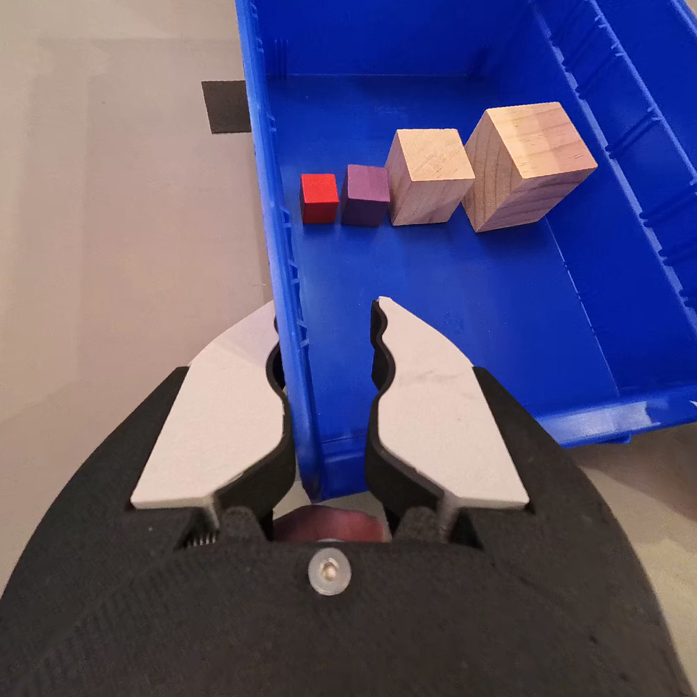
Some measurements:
The image puts the point at [325, 226] at a depth of 215 mm.
Seen from the camera, the blue bin @ [410, 8] lies at a depth of 220 mm.
Measured from the camera, the point at [27, 199] is 189 mm away.
In terms of distance to the camera, between the point at [41, 136] and the point at [8, 572] the larger belongs to the point at [41, 136].
